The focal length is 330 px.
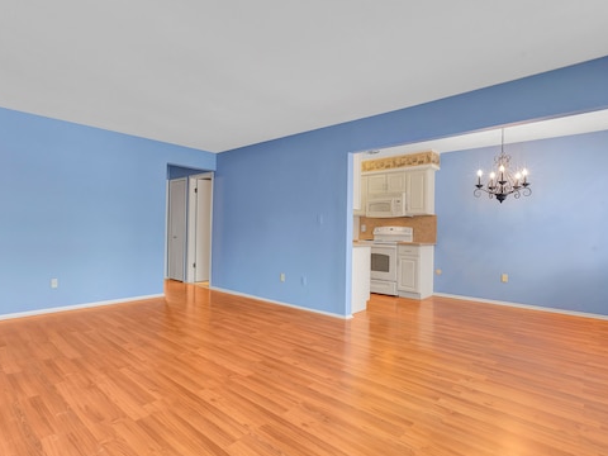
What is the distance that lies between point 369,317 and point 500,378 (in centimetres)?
199

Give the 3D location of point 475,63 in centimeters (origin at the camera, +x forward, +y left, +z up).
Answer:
(278, -142, 136)

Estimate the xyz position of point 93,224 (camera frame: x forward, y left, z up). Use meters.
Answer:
(4.78, 2.99, 0.04)

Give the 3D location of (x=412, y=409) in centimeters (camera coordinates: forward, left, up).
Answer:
(208, -70, -117)

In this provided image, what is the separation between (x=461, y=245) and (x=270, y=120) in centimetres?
395

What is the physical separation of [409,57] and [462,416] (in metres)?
2.65

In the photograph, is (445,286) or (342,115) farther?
(445,286)

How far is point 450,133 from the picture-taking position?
348cm

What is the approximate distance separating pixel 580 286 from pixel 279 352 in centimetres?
451

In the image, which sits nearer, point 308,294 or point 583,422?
point 583,422

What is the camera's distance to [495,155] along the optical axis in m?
5.55

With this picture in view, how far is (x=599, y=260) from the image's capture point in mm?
4563

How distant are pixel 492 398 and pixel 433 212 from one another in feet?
14.2

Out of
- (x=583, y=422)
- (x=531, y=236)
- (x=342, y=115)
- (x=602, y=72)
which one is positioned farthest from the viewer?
(x=531, y=236)

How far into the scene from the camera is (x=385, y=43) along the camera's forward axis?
2543 millimetres

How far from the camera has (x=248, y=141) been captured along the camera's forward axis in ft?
18.1

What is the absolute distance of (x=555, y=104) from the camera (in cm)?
284

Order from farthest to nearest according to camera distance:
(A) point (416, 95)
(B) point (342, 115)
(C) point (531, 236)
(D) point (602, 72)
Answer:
(C) point (531, 236), (B) point (342, 115), (A) point (416, 95), (D) point (602, 72)

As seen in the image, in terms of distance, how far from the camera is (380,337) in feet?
11.7

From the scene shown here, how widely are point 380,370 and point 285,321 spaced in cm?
174

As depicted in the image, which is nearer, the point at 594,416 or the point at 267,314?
the point at 594,416

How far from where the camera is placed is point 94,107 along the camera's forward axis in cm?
400

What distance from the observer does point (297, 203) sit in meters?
5.02
